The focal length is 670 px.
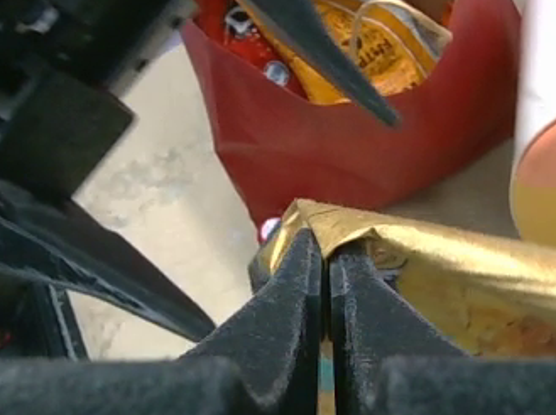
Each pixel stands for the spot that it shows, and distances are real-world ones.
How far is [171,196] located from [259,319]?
0.664m

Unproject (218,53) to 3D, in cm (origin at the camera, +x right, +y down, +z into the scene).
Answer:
(-3.9, -10.4, 44.5)

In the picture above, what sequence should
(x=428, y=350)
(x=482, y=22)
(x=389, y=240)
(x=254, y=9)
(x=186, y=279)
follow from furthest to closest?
1. (x=186, y=279)
2. (x=482, y=22)
3. (x=254, y=9)
4. (x=389, y=240)
5. (x=428, y=350)

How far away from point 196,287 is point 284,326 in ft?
1.913

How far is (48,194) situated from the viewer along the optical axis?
235 millimetres

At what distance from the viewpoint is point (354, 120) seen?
430mm

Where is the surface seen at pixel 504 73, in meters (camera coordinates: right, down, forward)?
(0.177, -0.105, 0.500)

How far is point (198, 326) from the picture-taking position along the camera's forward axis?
216 millimetres

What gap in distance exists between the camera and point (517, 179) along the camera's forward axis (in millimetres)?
395

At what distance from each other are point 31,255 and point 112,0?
7.8cm

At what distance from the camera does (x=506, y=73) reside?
0.504 metres

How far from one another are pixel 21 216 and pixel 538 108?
29.4cm

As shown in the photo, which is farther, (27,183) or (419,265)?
(27,183)

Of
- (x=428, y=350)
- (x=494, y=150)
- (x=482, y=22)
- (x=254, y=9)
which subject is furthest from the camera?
(x=494, y=150)

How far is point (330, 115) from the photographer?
427 millimetres

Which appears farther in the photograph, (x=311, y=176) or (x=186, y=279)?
(x=186, y=279)

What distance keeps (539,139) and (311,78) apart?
23.6 cm

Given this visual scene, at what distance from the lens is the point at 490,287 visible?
142 millimetres

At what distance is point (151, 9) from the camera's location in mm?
224

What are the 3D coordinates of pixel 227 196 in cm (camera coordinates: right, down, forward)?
(-5.3, -1.2, 71.6)

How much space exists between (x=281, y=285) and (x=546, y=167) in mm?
310

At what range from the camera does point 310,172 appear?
1.724ft

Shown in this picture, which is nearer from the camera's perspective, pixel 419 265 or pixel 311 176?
pixel 419 265
